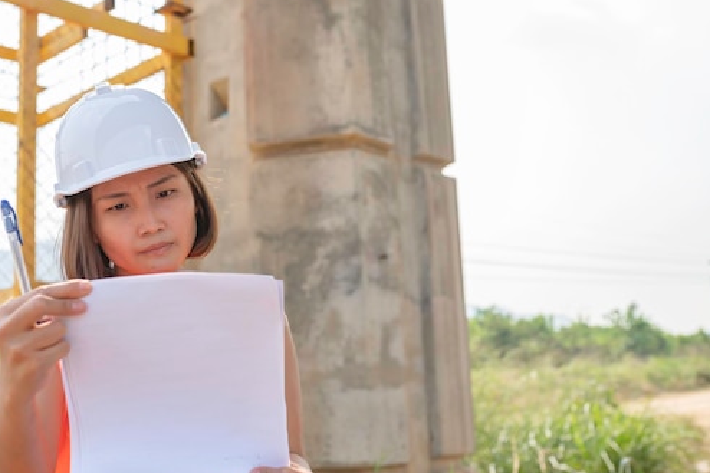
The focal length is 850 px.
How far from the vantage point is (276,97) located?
3321 mm

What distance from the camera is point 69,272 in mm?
1402

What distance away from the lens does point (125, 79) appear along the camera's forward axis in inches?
145

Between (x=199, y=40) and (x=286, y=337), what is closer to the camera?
(x=286, y=337)

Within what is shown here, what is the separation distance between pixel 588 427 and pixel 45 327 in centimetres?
441

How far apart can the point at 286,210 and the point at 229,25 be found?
0.83m

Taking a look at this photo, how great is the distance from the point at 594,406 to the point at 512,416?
130 cm

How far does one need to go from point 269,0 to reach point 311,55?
285 mm

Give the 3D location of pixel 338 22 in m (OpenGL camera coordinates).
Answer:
(-0.07, 0.85, -3.37)

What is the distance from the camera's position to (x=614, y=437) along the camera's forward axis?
15.0 feet

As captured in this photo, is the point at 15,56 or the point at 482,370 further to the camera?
the point at 482,370

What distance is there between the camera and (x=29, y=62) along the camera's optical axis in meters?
3.36

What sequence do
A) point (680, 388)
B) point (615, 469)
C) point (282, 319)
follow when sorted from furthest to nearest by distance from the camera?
point (680, 388), point (615, 469), point (282, 319)

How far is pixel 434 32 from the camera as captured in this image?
3.78 metres

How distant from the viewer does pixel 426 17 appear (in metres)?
3.75

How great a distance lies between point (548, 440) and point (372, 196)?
2383mm

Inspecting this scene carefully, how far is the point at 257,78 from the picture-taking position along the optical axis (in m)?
3.34

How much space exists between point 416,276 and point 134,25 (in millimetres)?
1564

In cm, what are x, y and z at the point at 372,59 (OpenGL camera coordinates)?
(7, 71, -341)

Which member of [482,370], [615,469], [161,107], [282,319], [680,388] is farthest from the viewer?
[680,388]

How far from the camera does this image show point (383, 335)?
3275 mm

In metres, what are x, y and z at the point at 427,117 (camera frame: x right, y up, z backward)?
(0.31, 0.51, -3.64)
